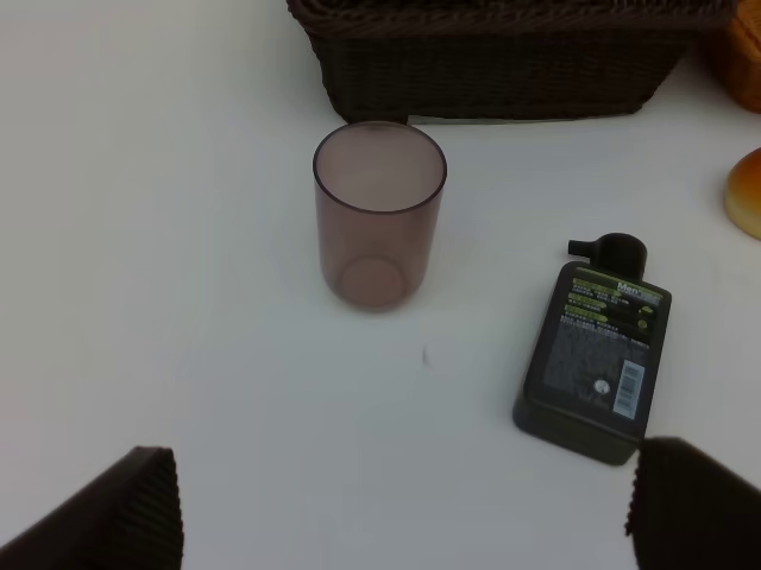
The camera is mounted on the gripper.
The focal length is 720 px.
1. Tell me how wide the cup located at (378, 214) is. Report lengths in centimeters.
6.4 centimeters
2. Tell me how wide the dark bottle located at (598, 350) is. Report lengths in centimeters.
6.4 centimeters
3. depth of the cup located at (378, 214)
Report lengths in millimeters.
353 millimeters
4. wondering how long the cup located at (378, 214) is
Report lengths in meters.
0.111 meters
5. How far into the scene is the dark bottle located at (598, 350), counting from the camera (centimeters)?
38.9 centimeters
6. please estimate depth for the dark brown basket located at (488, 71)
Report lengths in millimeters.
486 millimeters
